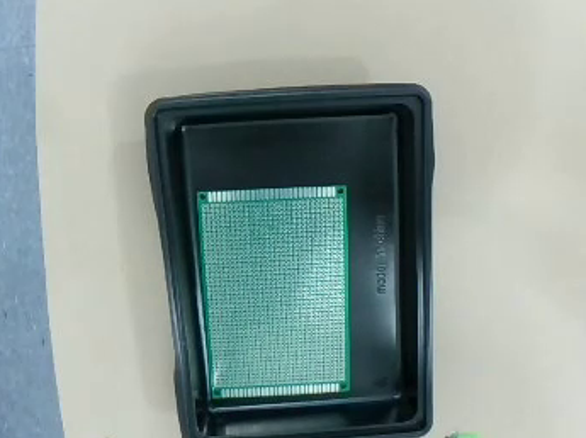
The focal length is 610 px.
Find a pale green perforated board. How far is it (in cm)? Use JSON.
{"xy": [274, 245], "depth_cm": 32.6}
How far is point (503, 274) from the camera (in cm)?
33.9
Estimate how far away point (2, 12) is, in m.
1.078
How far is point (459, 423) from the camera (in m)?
0.360
